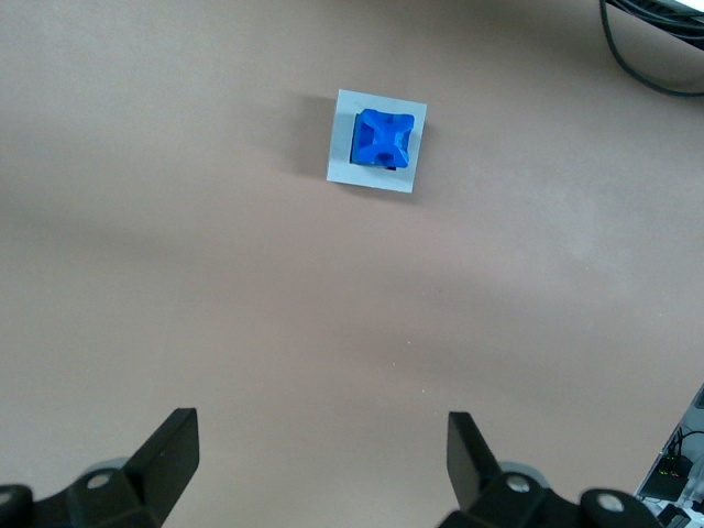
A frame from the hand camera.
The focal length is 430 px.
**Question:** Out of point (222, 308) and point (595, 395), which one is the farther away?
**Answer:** point (595, 395)

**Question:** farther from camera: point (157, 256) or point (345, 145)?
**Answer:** point (157, 256)

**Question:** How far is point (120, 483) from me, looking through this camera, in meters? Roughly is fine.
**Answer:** 0.10 metres

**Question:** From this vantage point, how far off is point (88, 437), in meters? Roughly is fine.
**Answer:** 0.56 metres

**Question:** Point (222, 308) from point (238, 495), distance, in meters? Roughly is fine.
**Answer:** 0.29 metres

